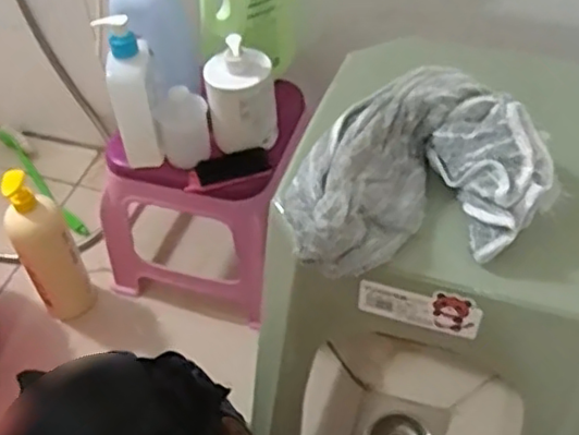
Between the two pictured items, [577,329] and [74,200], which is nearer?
[577,329]

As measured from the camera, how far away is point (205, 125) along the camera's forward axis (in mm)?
896

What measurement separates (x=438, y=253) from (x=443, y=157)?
7.7 cm

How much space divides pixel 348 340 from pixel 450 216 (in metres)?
0.55

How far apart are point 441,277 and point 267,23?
21.94 inches

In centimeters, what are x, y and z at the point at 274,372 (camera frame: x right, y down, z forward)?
(-1.5, 15.6, 67.7)

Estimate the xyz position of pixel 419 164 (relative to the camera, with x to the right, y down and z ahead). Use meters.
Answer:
(0.102, -0.040, 0.558)

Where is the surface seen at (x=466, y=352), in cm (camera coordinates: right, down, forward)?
(25.9, 20.1, 101.1)

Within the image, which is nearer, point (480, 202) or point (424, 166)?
point (480, 202)

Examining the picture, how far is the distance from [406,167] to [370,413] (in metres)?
0.55

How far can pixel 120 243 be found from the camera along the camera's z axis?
102.2 centimetres

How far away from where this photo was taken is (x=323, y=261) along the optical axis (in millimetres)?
477

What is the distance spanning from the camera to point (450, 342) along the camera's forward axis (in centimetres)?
101.8

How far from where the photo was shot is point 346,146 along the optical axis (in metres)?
0.52

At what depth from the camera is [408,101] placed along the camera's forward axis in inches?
21.29

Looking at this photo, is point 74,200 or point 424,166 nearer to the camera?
point 424,166

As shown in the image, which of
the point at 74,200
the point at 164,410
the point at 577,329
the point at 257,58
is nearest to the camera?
the point at 577,329

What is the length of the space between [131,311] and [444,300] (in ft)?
2.33

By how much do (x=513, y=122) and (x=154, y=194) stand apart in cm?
55.8

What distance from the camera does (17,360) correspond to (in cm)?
103.2

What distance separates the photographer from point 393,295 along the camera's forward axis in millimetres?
521

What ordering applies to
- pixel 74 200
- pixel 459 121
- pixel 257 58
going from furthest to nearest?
pixel 74 200 → pixel 257 58 → pixel 459 121

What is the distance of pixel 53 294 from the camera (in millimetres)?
1051
